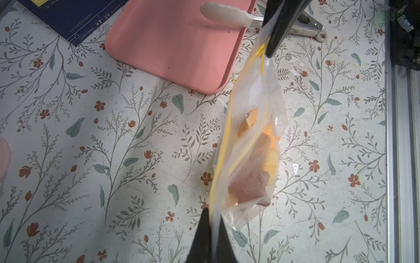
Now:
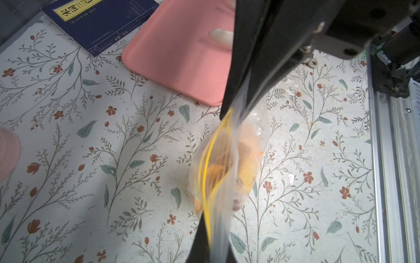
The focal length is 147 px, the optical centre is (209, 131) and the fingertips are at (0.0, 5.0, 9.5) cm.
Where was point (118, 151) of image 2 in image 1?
[110, 149]
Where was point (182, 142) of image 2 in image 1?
[177, 135]
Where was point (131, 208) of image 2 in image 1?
[128, 207]
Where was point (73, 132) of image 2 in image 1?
[61, 131]
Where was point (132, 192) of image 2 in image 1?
[128, 191]
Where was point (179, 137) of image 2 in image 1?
[174, 131]
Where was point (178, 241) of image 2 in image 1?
[178, 238]
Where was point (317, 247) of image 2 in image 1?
[322, 237]
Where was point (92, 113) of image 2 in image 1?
[79, 110]
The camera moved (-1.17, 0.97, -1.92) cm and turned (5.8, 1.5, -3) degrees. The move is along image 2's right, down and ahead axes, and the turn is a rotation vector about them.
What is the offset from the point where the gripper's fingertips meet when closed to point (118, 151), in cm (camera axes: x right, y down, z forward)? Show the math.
Match in image 1: (110, 149)
Lens distortion: small
Without the rotation = (110, 149) rotated by (-5.8, -1.5, 3) degrees = (101, 159)
Shift in x = 101 - 118 = -17 px
Pixels from centre = 101 - 209 = -108 px
Depth = (focal length * move right - pixels from centre * move ahead) / shift = (147 * (-1.17) - (-108) * (-1.92)) / (-17) = (-171.99 - 207.36) / (-17) = -379.35 / (-17) = 22.3 cm
Right of the camera ≈ -13.9 cm
Down from the camera ≈ 2.8 cm
From the fingertips = (right, down, depth) - fingertips = (-13.9, 2.8, 22.3) - (0.0, 5.0, 9.5) = (-13.9, -2.2, 12.8) cm
Between the fingers? no
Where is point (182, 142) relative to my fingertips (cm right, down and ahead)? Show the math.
Match in image 1: (177, 135)
Lens distortion: small
Without the rotation = (177, 135) rotated by (-5.8, -1.5, 3) degrees = (172, 148)
Shift in x = 172 - 182 = -10 px
Pixels from centre = 172 - 209 = -37 px
Depth = (focal length * move right - pixels from centre * move ahead) / shift = (147 * (-1.17) - (-37) * (-1.92)) / (-10) = (-171.99 - 71.04) / (-10) = -243.03 / (-10) = 24.3 cm
Right of the camera ≈ -4.6 cm
Down from the camera ≈ 1.7 cm
From the fingertips = (right, down, depth) - fingertips = (-4.6, 1.7, 24.3) - (0.0, 5.0, 9.5) = (-4.6, -3.3, 14.8) cm
Between the fingers? no
